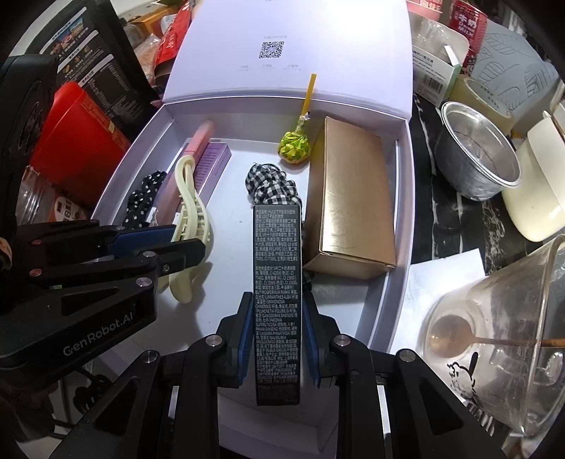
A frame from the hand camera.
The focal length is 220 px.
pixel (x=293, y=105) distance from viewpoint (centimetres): 14
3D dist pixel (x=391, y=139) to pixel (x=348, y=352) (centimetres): 14
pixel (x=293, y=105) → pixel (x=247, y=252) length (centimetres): 12
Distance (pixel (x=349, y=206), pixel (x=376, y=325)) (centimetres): 6
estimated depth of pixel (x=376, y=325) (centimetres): 10
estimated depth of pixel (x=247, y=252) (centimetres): 16
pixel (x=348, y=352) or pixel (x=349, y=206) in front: pixel (x=348, y=352)
